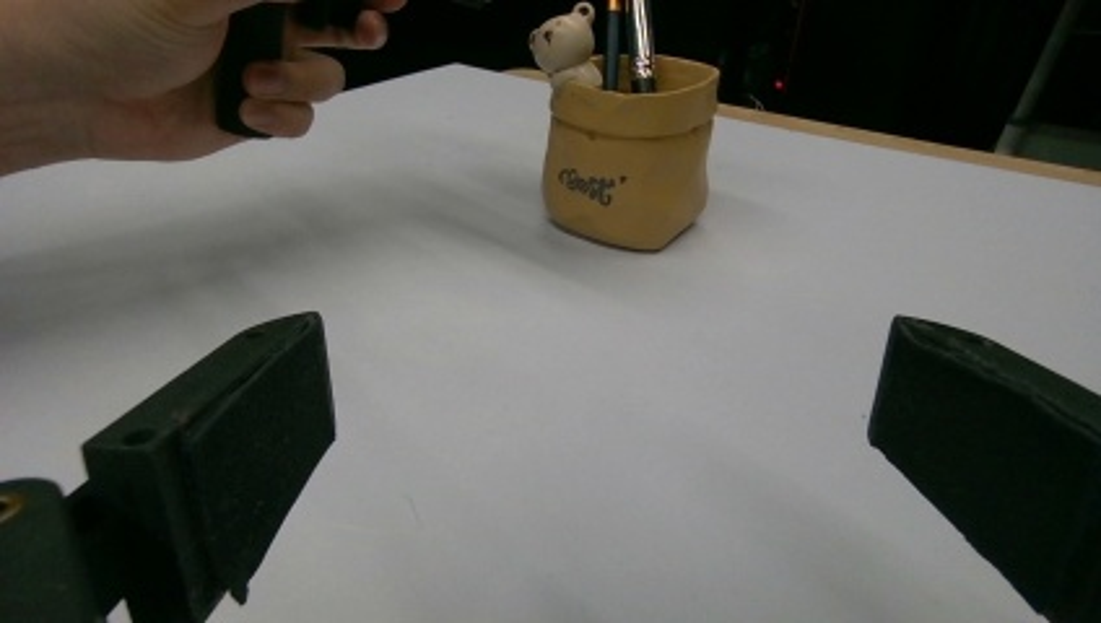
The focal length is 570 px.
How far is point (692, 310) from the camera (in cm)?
23.9
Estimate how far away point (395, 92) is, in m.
0.548
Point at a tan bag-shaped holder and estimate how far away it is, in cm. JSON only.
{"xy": [629, 141], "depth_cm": 24.7}
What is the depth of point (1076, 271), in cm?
24.9
